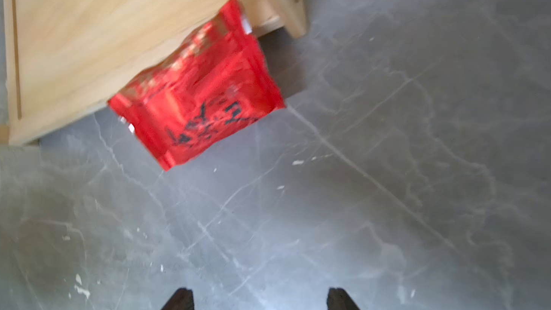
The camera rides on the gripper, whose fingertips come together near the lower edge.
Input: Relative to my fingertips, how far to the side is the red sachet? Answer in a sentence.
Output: Lining my fingers up with the red sachet takes a sideways move of 2.8 centimeters left.
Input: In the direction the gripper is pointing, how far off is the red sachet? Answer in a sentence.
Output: Counting only the direction the gripper points, the red sachet is ahead of the jaw tips by 8.2 centimeters.
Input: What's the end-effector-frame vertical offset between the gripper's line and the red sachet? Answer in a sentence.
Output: For the arm to point straight at the red sachet, its up/down shift in the gripper's own frame is 5.4 centimeters up.
